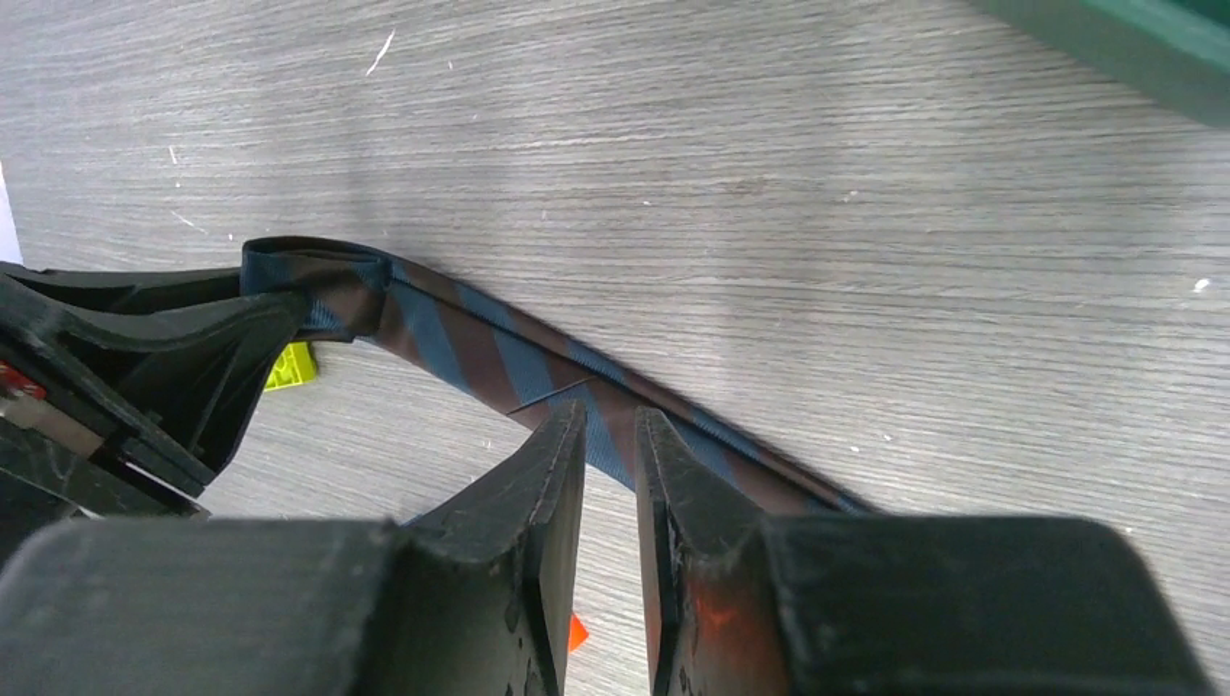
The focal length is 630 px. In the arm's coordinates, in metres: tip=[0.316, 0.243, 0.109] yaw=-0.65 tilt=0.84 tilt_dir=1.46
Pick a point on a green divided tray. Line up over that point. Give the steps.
Green divided tray: pixel (1155, 42)
Where the gripper would land: (739, 354)
Error right in the image ≈ 0.096 m
Error up in the image ≈ 0.075 m
Image right, in the arm's axes = (cos(yaw), sin(yaw)) = (cos(-0.65), sin(-0.65)) = (0.796, -0.605)
Image up, in the arm's axes = (-sin(yaw), cos(yaw)) = (0.605, 0.796)
Move = error right · image right + error up · image up = 0.096 · (0.796, -0.605) + 0.075 · (0.605, 0.796) = (0.122, 0.002) m
Target = tip + move = (0.316, 0.243) + (0.122, 0.002) = (0.438, 0.245) m
Length of the move = √(0.122² + 0.002²) = 0.122 m
Lined up already (within 0.02 m)? 0.122 ≥ 0.02, so no
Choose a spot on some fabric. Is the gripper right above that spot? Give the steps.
Fabric: pixel (386, 303)
Where the gripper would land: (739, 354)
Error right in the image ≈ -0.163 m
Error up in the image ≈ 0.010 m
Image right, in the arm's axes = (cos(yaw), sin(yaw)) = (cos(-0.65), sin(-0.65)) = (0.796, -0.605)
Image up, in the arm's axes = (-sin(yaw), cos(yaw)) = (0.605, 0.796)
Move = error right · image right + error up · image up = -0.163 · (0.796, -0.605) + 0.010 · (0.605, 0.796) = (-0.124, 0.107) m
Target = tip + move = (0.316, 0.243) + (-0.124, 0.107) = (0.192, 0.350) m
Length of the move = √((-0.124)² + 0.107²) = 0.164 m
Lined up (within 0.02 m)? 0.164 ≥ 0.02, so no
